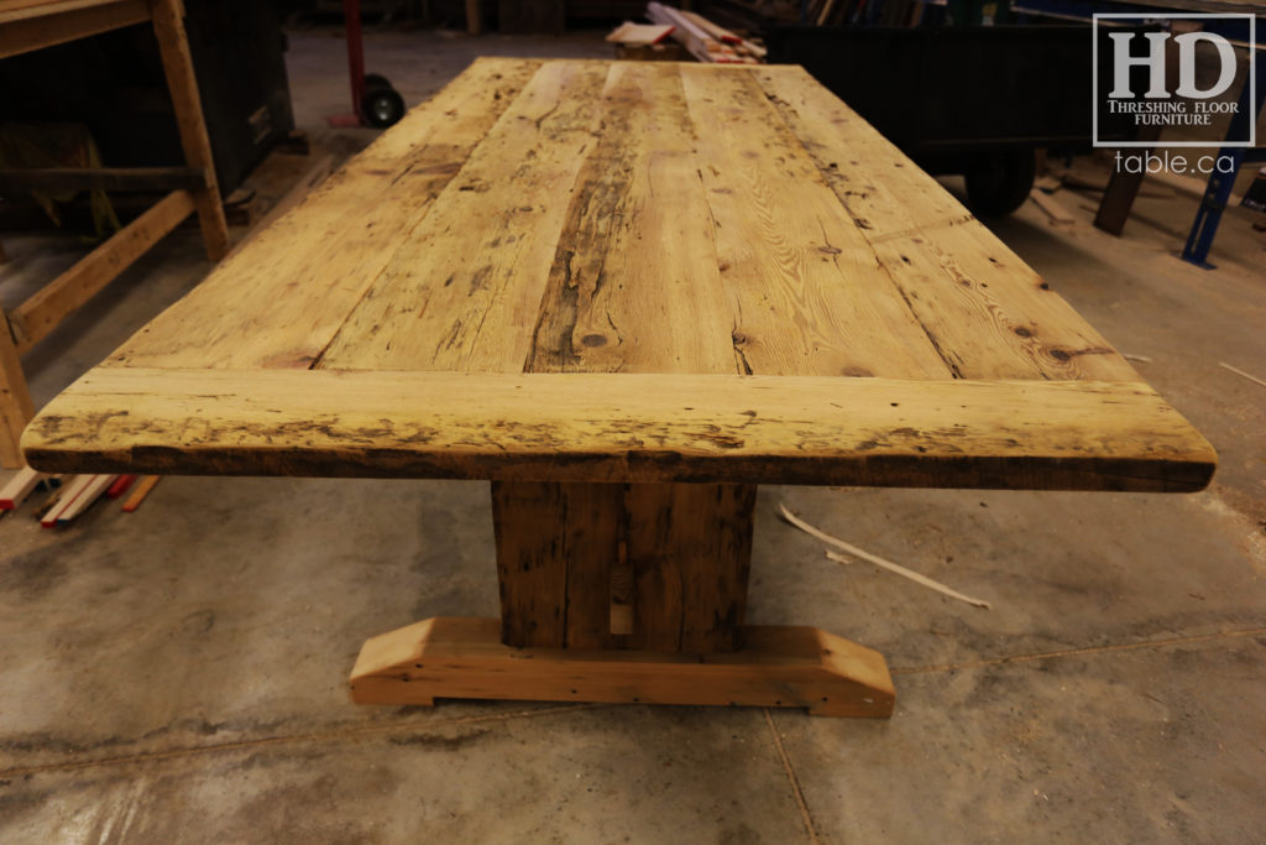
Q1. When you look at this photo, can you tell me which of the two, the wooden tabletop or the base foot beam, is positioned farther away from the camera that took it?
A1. the base foot beam

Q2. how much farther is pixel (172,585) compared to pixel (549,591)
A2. 22.3 centimetres

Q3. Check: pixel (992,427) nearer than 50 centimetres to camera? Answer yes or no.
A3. no

